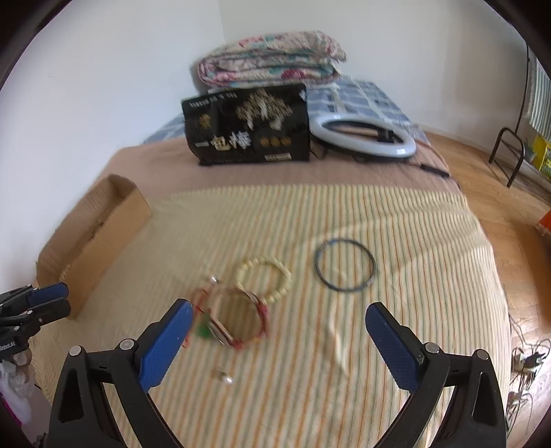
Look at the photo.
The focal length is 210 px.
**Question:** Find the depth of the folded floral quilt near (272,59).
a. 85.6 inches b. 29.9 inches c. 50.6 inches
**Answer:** b.

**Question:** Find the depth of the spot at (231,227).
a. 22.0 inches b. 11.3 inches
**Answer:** b.

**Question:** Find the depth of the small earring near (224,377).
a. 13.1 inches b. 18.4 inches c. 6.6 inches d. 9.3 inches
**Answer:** c.

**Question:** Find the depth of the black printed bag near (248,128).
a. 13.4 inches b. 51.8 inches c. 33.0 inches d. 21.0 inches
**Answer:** a.

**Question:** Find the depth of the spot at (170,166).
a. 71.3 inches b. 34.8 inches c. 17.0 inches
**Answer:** c.

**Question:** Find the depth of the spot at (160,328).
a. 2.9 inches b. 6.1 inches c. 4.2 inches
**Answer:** a.

